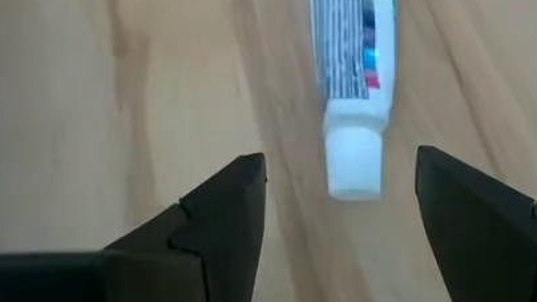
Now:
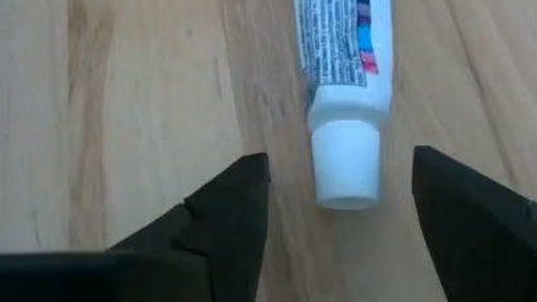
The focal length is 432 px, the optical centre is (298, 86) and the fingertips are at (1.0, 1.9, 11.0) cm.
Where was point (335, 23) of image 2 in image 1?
[344, 45]
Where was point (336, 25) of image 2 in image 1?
[345, 47]
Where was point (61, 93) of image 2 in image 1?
[113, 108]
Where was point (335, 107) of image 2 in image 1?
[343, 117]
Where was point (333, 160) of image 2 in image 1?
[342, 160]
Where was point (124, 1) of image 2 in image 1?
[157, 29]
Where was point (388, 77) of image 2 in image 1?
[389, 90]
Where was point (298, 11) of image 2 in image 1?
[313, 36]
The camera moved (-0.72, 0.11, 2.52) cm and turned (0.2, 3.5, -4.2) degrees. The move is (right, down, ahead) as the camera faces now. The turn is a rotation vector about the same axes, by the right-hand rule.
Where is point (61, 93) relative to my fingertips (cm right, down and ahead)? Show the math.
Same point in image 1: (113, 108)
Lens distortion: small
Without the rotation = (113, 108) rotated by (-0.2, -3.5, 4.2) degrees = (80, 95)
Disparity in x = 80 - 61 = 19 px
Pixels from centre = 80 - 298 = -218 px
Depth = (focal length · move right - pixels from centre · move ahead) / disparity = (432 · (-0.72) - (-218) · 2.52) / 19 = (-311.04 - (-549.36)) / 19 = 238.32 / 19 = 12.5 cm
Right of the camera = (x - centre x) · depth / focal length = (61 - 298) · 12.5 / 432 = -6.9 cm
Down from the camera = (y - centre y) · depth / focal length = (93 - 86) · 12.5 / 432 = 0.2 cm
From the fingertips = (right, down, depth) - fingertips = (-6.9, 0.2, 12.5) - (1.0, 1.9, 11.0) = (-7.9, -1.7, 1.5) cm
If I closed now, would that point be between the fingertips? no
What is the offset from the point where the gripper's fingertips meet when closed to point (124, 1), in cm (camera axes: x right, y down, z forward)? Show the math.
Same point in image 1: (157, 29)
Lens distortion: small
Without the rotation = (157, 29) rotated by (-0.2, -3.5, 4.2) degrees = (132, 18)
Disparity in y = 18 - 1 = 17 px
Pixels from centre = 18 - 86 = -68 px
Depth = (focal length · move down - pixels from centre · move ahead) / disparity = (432 · 0.11 - (-68) · 2.52) / 17 = (47.52 - (-171.36)) / 17 = 218.88 / 17 = 12.9 cm
Right of the camera = (x - centre x) · depth / focal length = (124 - 298) · 12.9 / 432 = -5.2 cm
Down from the camera = (y - centre y) · depth / focal length = (1 - 86) · 12.9 / 432 = -2.5 cm
From the fingertips = (right, down, depth) - fingertips = (-5.2, -2.5, 12.9) - (1.0, 1.9, 11.0) = (-6.2, -4.4, 1.9) cm
If I closed now, would that point be between the fingertips? no
